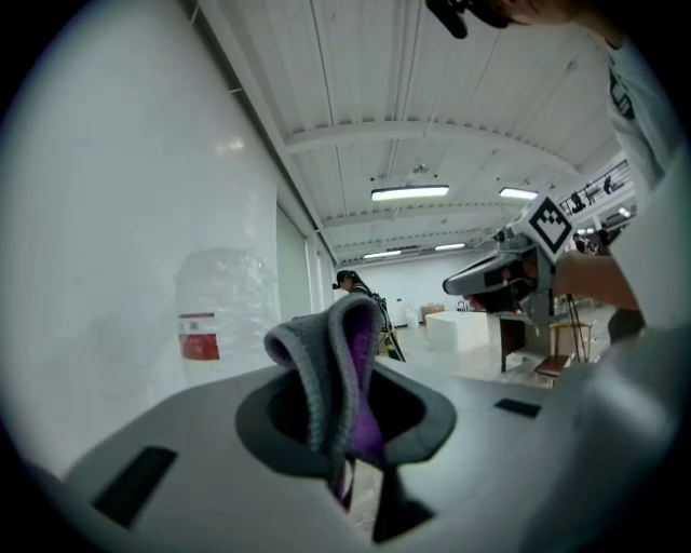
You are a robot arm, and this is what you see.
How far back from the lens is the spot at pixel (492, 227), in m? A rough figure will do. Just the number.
3.9
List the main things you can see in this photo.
In view are a folded cloth, a hand-held device with a black-and-white square marker, people, a white block-shaped object, a wooden chair, a plastic-wrapped bundle and ceiling lights.
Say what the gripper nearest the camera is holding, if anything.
It is holding a folded piece of fabric that is grey on one side and purple on the other.
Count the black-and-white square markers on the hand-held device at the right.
There is one black-and-white square marker clearly visible on the device.
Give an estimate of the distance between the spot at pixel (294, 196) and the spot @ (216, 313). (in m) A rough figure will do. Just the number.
2.2
